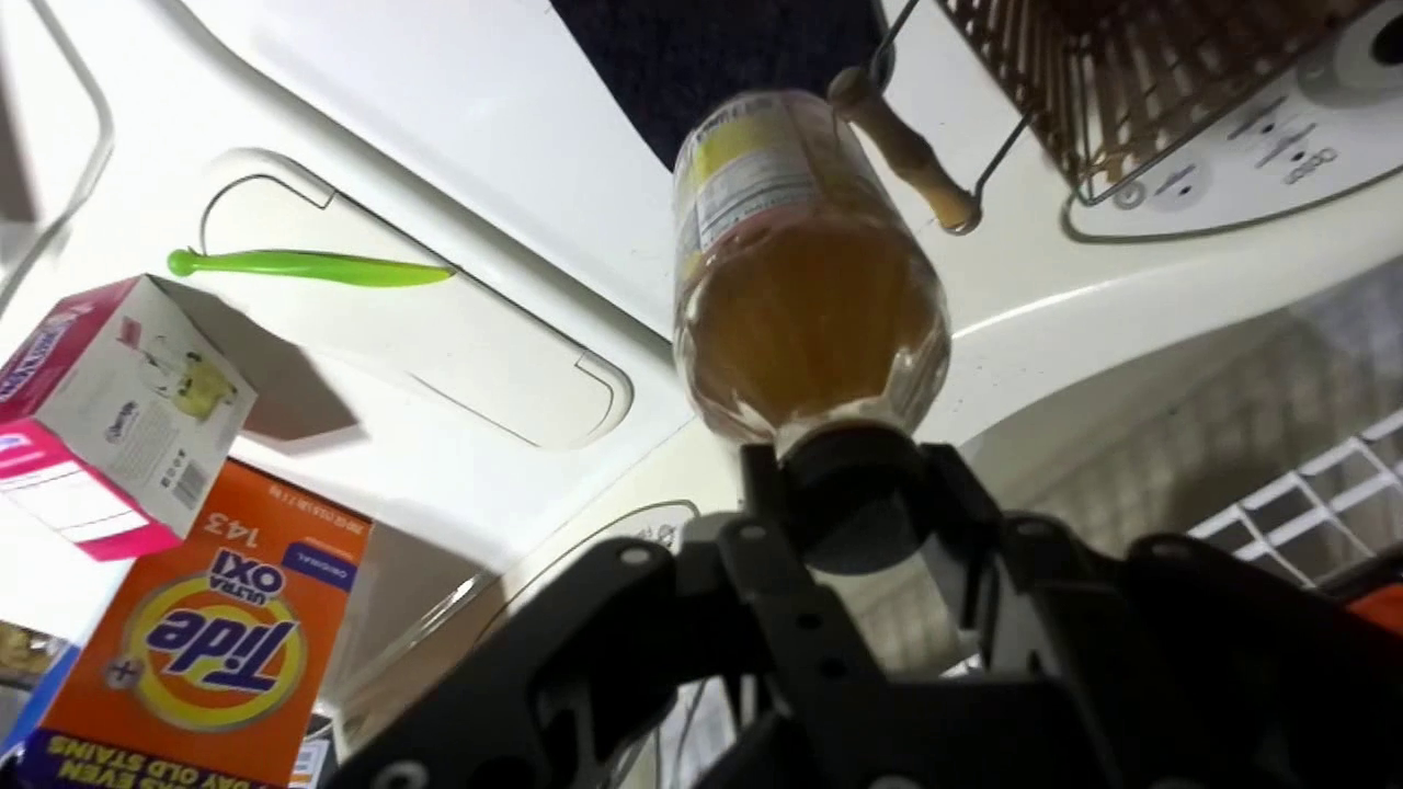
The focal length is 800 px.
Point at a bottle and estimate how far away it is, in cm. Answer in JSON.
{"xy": [809, 312], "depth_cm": 18.2}
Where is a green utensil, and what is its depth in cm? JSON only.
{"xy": [318, 267], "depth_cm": 55.3}
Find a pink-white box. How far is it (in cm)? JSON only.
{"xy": [143, 407], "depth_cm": 52.4}
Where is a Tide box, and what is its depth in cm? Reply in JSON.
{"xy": [209, 635], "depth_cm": 58.4}
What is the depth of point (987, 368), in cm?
56.5
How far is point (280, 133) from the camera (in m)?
0.495
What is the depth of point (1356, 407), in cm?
64.8
